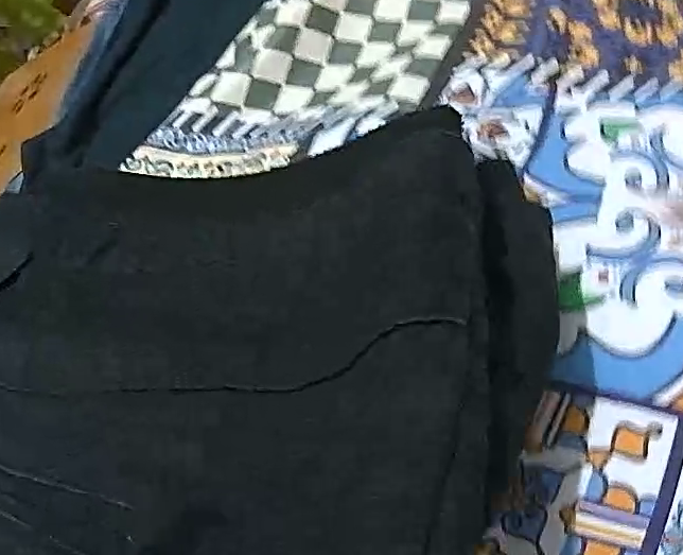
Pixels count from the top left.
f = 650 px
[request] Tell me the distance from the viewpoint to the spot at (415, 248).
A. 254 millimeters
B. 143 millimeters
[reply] B
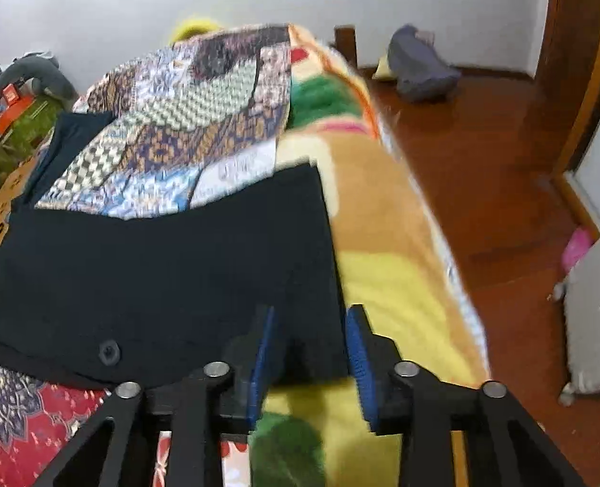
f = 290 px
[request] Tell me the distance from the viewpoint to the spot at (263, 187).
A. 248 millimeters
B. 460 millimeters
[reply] A
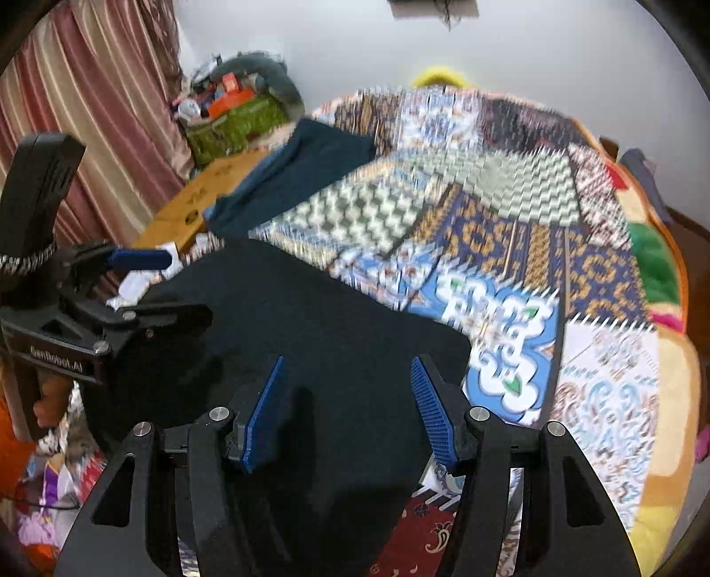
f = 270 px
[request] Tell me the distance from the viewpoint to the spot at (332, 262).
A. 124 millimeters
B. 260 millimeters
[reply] B
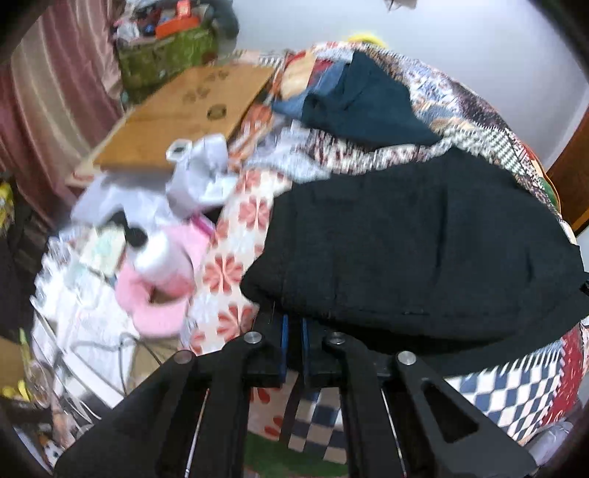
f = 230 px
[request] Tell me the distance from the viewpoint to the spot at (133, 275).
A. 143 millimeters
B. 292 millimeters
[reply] B
